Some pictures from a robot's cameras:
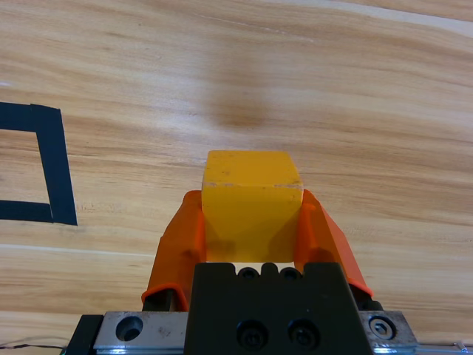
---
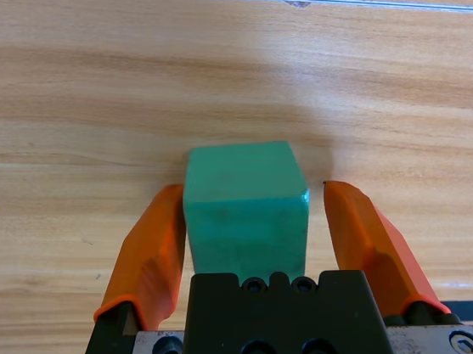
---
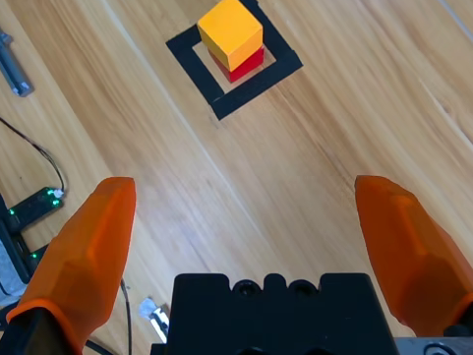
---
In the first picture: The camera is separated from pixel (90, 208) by 9.5 inches.
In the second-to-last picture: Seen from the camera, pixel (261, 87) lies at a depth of 5.0 inches.
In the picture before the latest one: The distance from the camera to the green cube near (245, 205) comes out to 4.0 inches.
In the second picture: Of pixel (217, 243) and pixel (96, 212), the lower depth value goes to pixel (217, 243).
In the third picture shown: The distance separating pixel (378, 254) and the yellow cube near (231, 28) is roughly 9.5 inches.
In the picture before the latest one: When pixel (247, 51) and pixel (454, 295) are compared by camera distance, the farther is pixel (454, 295).
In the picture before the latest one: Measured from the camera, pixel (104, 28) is 4.5 inches away.
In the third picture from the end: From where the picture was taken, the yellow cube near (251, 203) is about 4.8 inches away.
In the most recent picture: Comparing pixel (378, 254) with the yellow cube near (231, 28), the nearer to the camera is pixel (378, 254).
